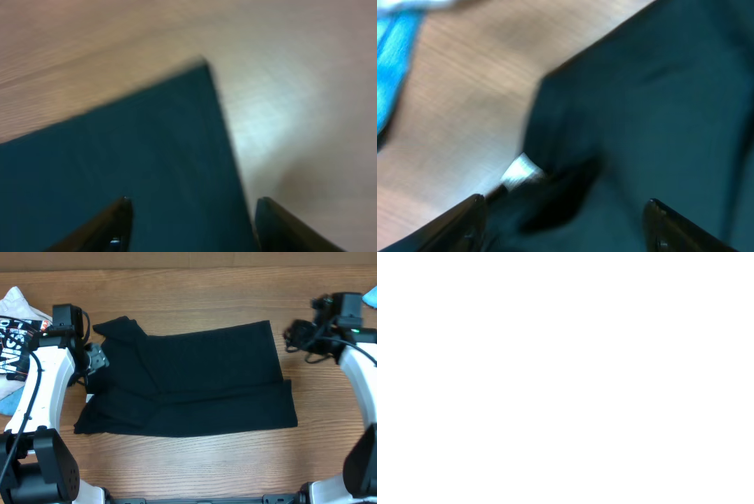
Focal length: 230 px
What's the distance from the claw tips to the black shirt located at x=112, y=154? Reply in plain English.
The gap is 0.207 meters.
